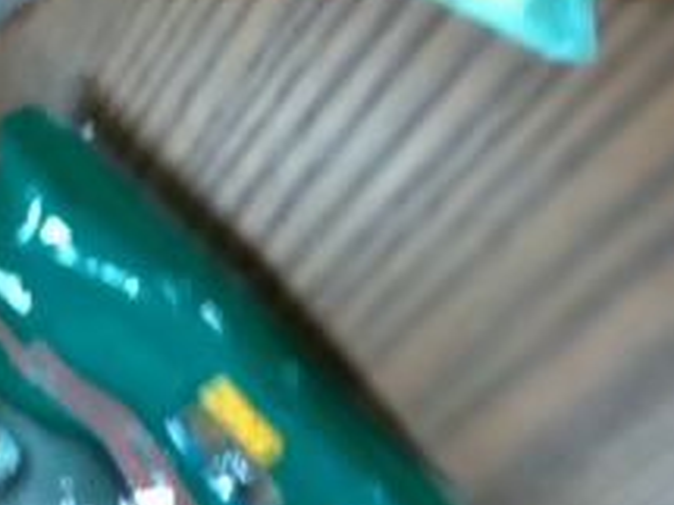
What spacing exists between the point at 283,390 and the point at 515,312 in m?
0.06

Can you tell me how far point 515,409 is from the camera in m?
0.22

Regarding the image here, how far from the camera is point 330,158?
220 millimetres

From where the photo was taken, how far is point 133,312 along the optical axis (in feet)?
0.80

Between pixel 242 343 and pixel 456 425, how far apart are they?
51 millimetres

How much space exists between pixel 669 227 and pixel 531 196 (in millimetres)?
27

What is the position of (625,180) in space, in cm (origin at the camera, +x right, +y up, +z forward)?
(5.4, 1.4, 19.1)

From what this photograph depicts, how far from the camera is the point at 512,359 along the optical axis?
21.8 centimetres

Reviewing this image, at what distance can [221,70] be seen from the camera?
0.23m

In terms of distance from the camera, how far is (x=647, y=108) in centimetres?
18.3

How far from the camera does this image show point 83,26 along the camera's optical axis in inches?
9.40

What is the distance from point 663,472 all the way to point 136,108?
5.58 inches

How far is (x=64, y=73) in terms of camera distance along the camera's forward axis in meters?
0.25

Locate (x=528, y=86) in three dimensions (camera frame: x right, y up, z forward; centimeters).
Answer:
(3.6, 3.2, 19.2)

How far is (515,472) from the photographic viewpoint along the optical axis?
9.06 inches

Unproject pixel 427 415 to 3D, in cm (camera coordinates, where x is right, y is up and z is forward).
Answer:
(2.0, -3.6, 23.5)

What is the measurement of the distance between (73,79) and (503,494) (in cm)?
14.1

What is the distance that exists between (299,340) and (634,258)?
0.275ft
